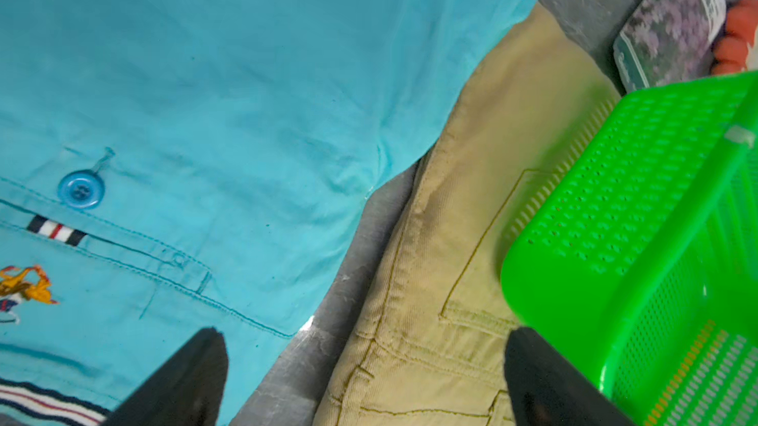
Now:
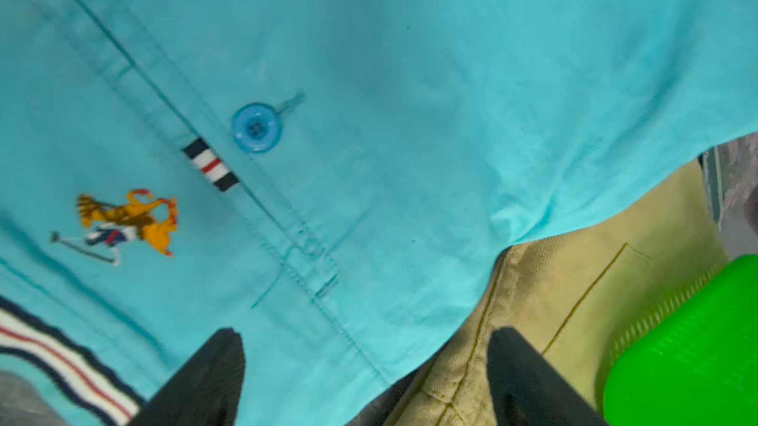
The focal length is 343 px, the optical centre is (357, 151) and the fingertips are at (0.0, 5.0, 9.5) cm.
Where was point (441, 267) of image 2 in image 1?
[300, 234]
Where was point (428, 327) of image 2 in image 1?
[305, 282]
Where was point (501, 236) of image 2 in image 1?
[352, 190]
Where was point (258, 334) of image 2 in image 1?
[154, 334]
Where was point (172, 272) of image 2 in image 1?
[64, 314]
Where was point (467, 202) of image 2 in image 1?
[302, 177]
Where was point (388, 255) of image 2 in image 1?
[247, 243]
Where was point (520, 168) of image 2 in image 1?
[346, 132]
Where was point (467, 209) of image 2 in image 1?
[305, 183]
